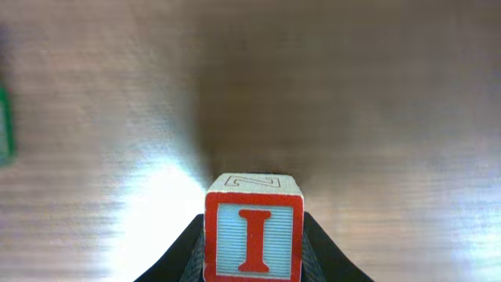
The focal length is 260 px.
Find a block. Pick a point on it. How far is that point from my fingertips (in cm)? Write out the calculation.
Where the fingertips would meet: at (247, 233), depth ≈ 9.5 cm
Block: at (254, 202), depth ≈ 7.5 cm
Ahead = object depth - fingertip depth = 7.5 - 9.5 = -2.0 cm
Right of the fingertips ≈ 0.2 cm
Down from the fingertips ≈ -1.6 cm
Straight-line distance = sqrt(ahead^2 + right^2 + down^2) = sqrt((-2.0)^2 + 0.2^2 + (-1.6)^2) = 2.6 cm
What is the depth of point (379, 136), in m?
0.10
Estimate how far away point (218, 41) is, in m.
0.09
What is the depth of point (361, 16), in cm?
9.3
